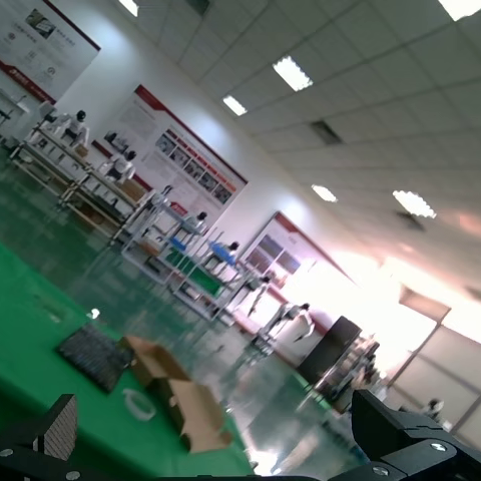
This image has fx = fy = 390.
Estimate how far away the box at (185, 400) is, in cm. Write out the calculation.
Physical size ≈ 42.5 cm
Edge pixels: (140, 338), (219, 448)
Size in pixels = √((219 - 140)² + (448 - 338)²) = 135 px
Distance = focal length · physical size / size in pixels = 390 · 42.5 / 135 = 122.8 cm
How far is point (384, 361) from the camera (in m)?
8.886
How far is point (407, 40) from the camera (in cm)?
355.8
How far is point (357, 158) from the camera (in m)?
6.109
